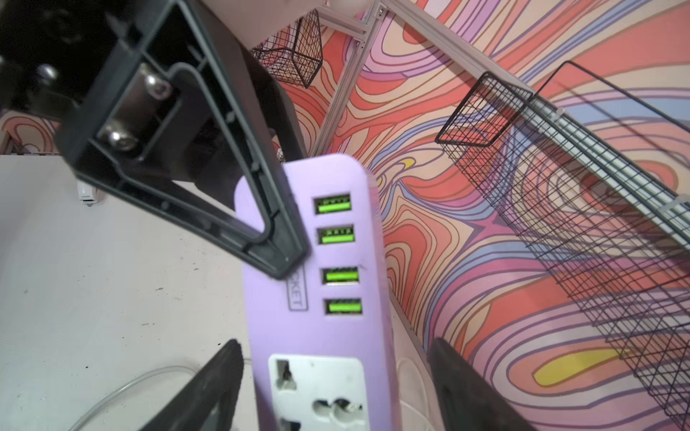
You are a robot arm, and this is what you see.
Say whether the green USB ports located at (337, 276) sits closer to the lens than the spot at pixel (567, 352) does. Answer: yes
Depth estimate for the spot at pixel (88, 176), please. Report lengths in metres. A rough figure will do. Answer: 0.08
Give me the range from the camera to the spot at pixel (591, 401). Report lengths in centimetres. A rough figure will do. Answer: 36
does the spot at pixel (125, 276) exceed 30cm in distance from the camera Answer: yes
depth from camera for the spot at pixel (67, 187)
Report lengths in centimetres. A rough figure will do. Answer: 46
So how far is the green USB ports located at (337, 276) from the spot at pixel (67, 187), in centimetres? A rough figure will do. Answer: 64
